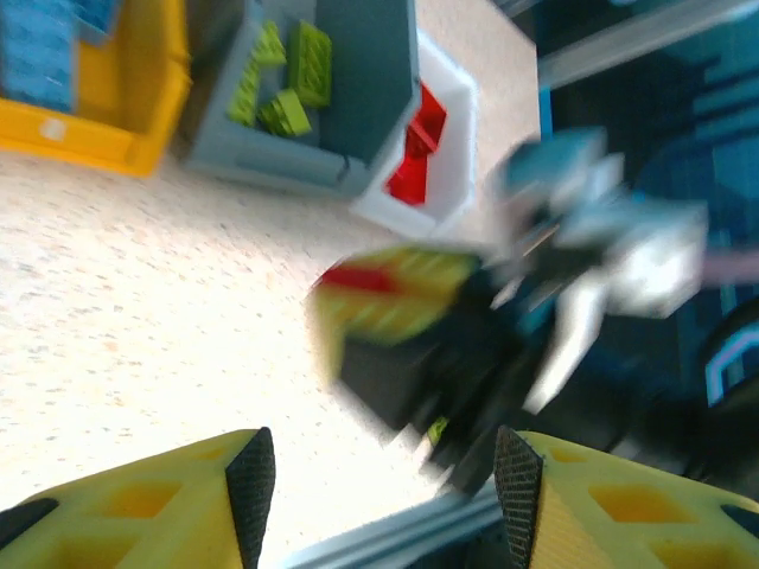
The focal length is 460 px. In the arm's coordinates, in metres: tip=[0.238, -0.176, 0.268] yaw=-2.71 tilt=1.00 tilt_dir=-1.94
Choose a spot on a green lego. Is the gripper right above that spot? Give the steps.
Green lego: at (310, 74)
Spot straight below the gripper: (57, 388)
Gap right in the image ≈ 0.155 m
Gap up in the image ≈ 0.262 m
Image right, in the arm's axes = (cos(yaw), sin(yaw)) = (cos(-2.71), sin(-2.71)) = (-0.908, -0.418)
Image up, in the arm's axes = (-sin(yaw), cos(yaw)) = (0.418, -0.908)
Move = gap right · image right + gap up · image up = 0.155 · (-0.908, -0.418) + 0.262 · (0.418, -0.908) = (-0.031, -0.303) m
New position = tip + move = (0.238, -0.176) + (-0.031, -0.303) = (0.207, -0.479) m
Distance to move = √((-0.031)² + (-0.303)²) = 0.305 m
Lined up (within 0.02 m)? 0.305 ≥ 0.02, so no
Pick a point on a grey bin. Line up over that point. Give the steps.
Grey bin: at (333, 162)
Spot straight below the gripper: (57, 388)
Gap right in the image ≈ 0.154 m
Gap up in the image ≈ 0.169 m
Image right, in the arm's axes = (cos(yaw), sin(yaw)) = (cos(-2.71), sin(-2.71)) = (-0.908, -0.418)
Image up, in the arm's axes = (-sin(yaw), cos(yaw)) = (0.418, -0.908)
Move = gap right · image right + gap up · image up = 0.154 · (-0.908, -0.418) + 0.169 · (0.418, -0.908) = (-0.069, -0.218) m
New position = tip + move = (0.238, -0.176) + (-0.069, -0.218) = (0.169, -0.394) m
Distance to move = √((-0.069)² + (-0.218)²) = 0.229 m
Already lined up (within 0.02 m)? 0.229 ≥ 0.02, so no
